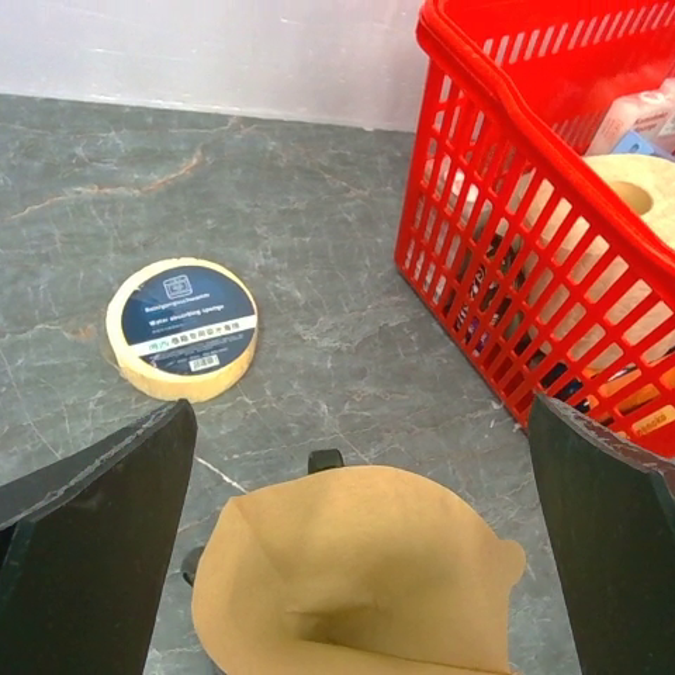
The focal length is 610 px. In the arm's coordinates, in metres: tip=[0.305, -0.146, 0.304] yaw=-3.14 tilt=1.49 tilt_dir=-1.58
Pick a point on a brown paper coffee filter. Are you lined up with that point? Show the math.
Brown paper coffee filter: at (357, 570)
Going straight down, the gripper lands at: (299, 556)
Gap right in the picture ~ 0.027 m
Gap up in the picture ~ -0.001 m
Picture right, in the arm's axes = (cos(yaw), sin(yaw)) = (cos(-3.14), sin(-3.14)) = (-1.000, -0.002)
Picture up, in the arm's axes = (-sin(yaw), cos(yaw)) = (0.002, -1.000)
Move = gap right * picture right + gap up * picture up = 0.027 * (-1.000, -0.002) + (-0.001) * (0.002, -1.000) = (-0.027, 0.001) m
Target = tip + move = (0.305, -0.146) + (-0.027, 0.001) = (0.278, -0.145) m
Length of the move = sqrt((-0.027)**2 + 0.001**2) = 0.027 m
Lined up (within 0.02 m)? 0.027 >= 0.02, so no
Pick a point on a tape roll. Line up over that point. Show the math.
Tape roll: at (179, 326)
Going straight down, the gripper lands at: (299, 556)
Gap right in the picture ~ -0.086 m
Gap up in the picture ~ 0.186 m
Picture right, in the arm's axes = (cos(yaw), sin(yaw)) = (cos(-3.14), sin(-3.14)) = (-1.000, -0.002)
Picture up, in the arm's axes = (-sin(yaw), cos(yaw)) = (0.002, -1.000)
Move = gap right * picture right + gap up * picture up = -0.086 * (-1.000, -0.002) + 0.186 * (0.002, -1.000) = (0.086, -0.186) m
Target = tip + move = (0.305, -0.146) + (0.086, -0.186) = (0.391, -0.332) m
Length of the move = sqrt(0.086**2 + (-0.186)**2) = 0.205 m
Lined up before moving (within 0.02 m)? 0.205 >= 0.02, so no
